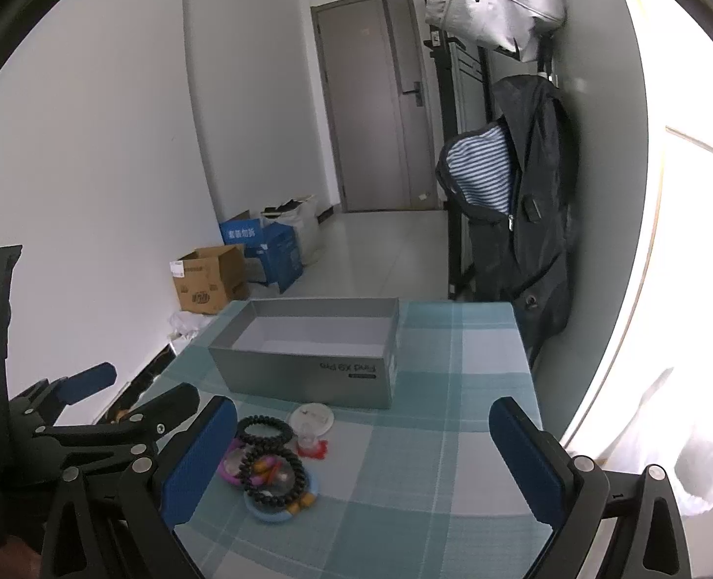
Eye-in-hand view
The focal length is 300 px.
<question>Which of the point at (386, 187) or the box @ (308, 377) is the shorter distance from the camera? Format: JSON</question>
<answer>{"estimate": "box @ (308, 377)"}</answer>
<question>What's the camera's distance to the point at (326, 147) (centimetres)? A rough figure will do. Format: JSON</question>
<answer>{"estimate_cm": 234}</answer>
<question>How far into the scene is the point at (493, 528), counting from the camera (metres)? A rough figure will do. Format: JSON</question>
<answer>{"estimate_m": 0.14}</answer>
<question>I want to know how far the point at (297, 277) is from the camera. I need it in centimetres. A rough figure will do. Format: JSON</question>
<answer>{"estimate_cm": 154}</answer>
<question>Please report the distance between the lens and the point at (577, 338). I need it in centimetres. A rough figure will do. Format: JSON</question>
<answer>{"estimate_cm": 36}</answer>
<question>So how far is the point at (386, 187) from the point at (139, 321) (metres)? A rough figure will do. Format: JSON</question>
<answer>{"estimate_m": 2.08}</answer>
